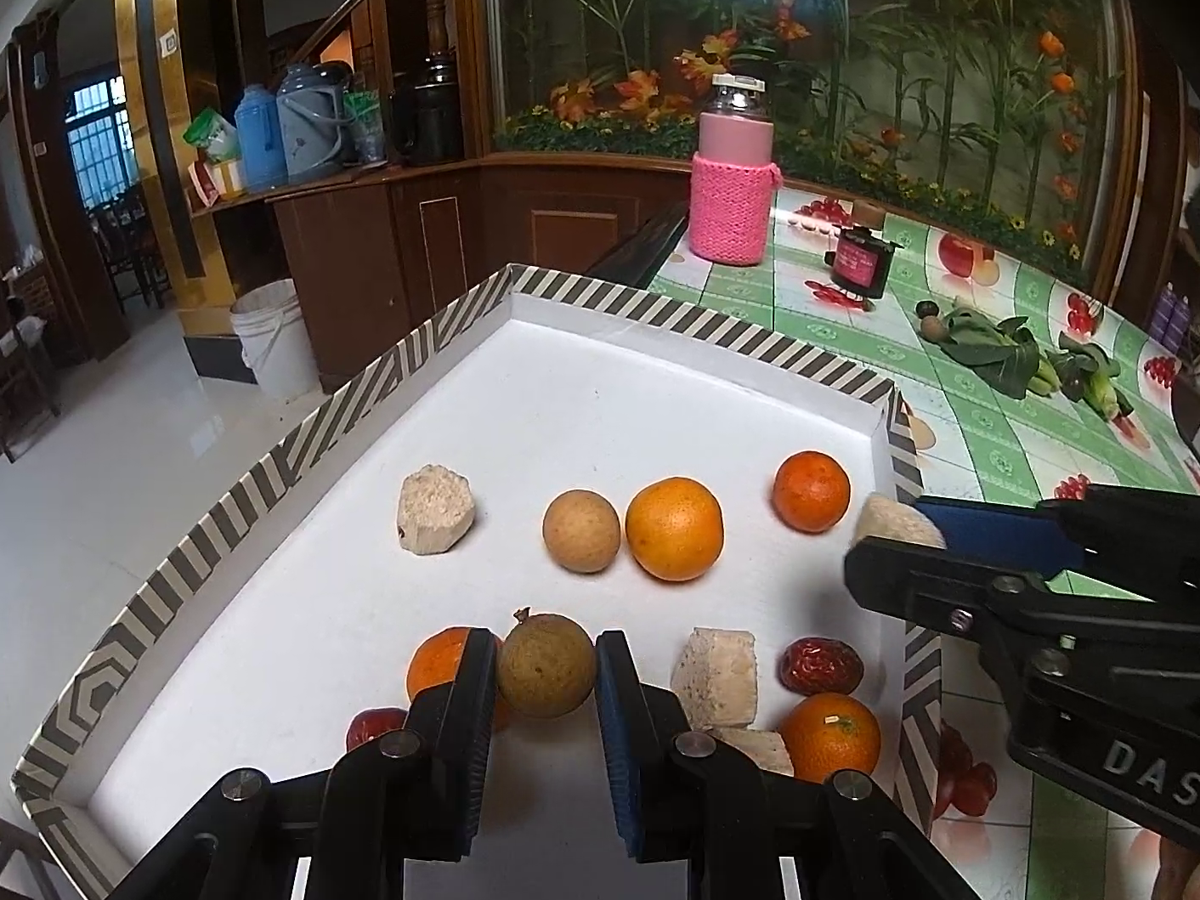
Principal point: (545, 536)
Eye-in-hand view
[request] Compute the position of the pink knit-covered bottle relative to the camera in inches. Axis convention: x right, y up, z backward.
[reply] (6.6, 11.3, -14.8)
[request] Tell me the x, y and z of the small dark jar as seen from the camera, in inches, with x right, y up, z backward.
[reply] (11.6, 9.6, -14.9)
